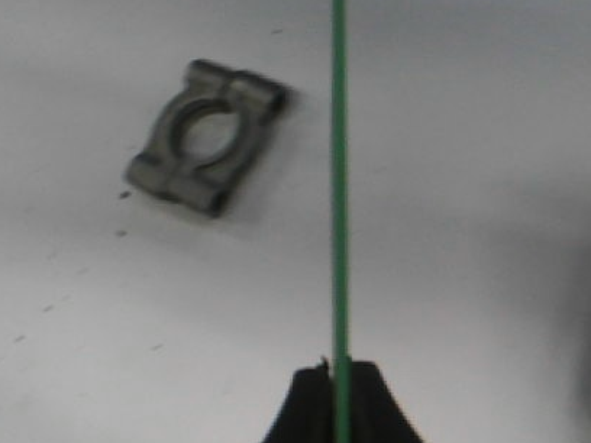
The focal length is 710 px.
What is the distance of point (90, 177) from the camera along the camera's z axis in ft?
0.920

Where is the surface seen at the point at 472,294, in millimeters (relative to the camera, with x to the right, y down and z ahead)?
(57, 23, 225)

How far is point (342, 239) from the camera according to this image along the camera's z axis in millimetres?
240

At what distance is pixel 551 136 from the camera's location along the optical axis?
0.234m

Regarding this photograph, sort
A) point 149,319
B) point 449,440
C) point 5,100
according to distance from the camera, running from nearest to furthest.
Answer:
point 449,440 < point 149,319 < point 5,100

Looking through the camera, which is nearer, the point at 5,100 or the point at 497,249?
the point at 497,249

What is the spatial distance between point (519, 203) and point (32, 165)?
0.188m

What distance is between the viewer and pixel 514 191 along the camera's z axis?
0.232 meters

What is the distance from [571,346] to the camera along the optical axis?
212 millimetres

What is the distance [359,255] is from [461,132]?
55 mm

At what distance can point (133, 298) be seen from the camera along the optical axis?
0.258 meters

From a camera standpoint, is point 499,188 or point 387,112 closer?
point 499,188

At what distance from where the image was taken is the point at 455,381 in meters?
0.218

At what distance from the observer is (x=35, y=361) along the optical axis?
261 millimetres

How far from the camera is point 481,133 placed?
0.242 m

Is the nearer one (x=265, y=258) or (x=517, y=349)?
(x=517, y=349)

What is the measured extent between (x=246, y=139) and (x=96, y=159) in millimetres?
66

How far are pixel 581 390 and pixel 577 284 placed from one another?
0.104 feet

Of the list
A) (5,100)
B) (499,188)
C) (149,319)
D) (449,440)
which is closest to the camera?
(449,440)

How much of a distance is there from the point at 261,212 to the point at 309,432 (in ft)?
0.552

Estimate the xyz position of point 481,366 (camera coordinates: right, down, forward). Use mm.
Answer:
(57, 45, 217)

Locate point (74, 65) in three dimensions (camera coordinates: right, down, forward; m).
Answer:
(-0.091, -0.064, 0.301)

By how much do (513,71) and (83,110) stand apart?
0.550ft
